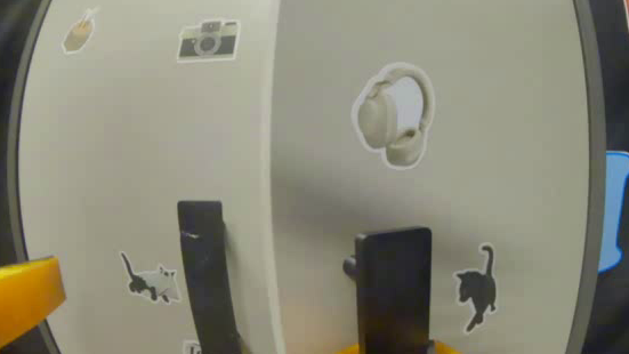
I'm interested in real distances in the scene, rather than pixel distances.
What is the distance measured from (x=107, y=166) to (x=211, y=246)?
0.125 meters

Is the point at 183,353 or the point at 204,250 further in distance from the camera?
the point at 183,353

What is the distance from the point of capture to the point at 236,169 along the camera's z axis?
255 mm

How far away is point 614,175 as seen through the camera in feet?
1.889

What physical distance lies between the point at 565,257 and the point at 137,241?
331 mm

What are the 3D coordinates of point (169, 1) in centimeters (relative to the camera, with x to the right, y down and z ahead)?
(-13.0, -16.4, 25.9)

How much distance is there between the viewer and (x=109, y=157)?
0.860 ft

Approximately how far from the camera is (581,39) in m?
0.227

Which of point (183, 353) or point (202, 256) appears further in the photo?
point (183, 353)

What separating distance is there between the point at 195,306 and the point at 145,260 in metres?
0.070

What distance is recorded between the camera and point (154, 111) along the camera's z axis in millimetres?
259

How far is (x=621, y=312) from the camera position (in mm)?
619

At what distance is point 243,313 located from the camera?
0.851ft

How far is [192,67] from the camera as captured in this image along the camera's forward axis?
0.257m

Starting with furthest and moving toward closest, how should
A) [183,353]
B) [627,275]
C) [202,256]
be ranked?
[627,275], [183,353], [202,256]

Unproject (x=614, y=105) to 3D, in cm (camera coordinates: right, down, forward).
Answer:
(61.3, -18.7, 56.4)

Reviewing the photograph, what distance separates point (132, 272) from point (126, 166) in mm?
94

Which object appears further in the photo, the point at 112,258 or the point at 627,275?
the point at 627,275

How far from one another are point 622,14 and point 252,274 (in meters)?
0.923

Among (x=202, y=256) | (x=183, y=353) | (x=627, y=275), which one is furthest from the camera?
(x=627, y=275)

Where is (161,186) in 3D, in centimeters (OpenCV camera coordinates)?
(-11.6, 0.7, 25.9)

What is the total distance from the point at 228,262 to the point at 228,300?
4.0cm

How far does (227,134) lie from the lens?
0.255 m
